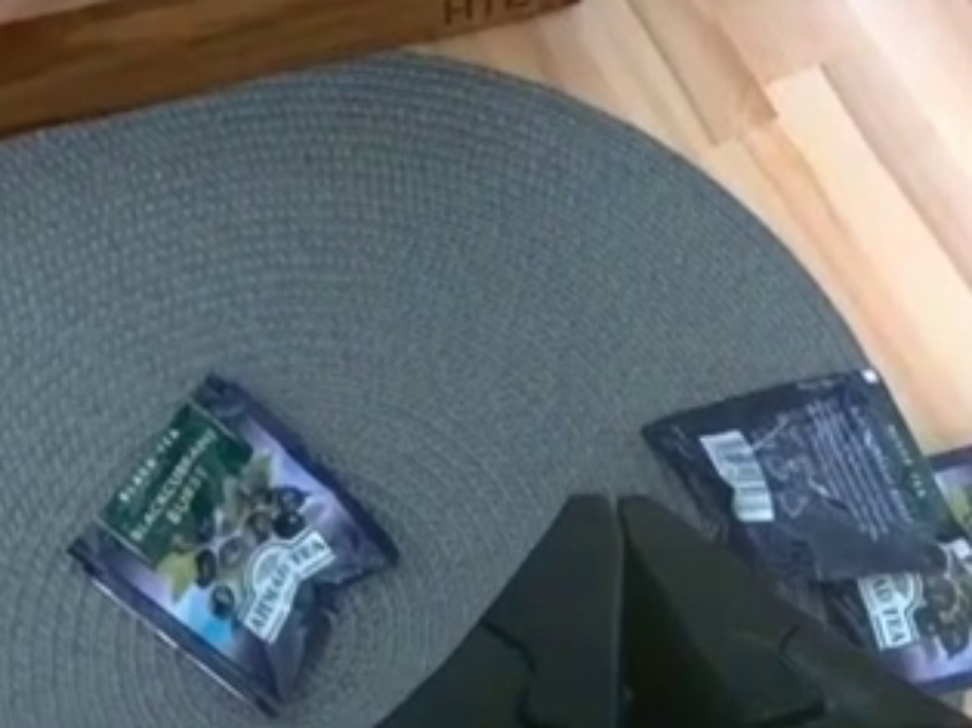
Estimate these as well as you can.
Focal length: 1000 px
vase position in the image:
Not in frame
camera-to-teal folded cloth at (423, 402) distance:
Teal folded cloth not found
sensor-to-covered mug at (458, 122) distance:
Not in view
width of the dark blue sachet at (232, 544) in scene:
69 mm
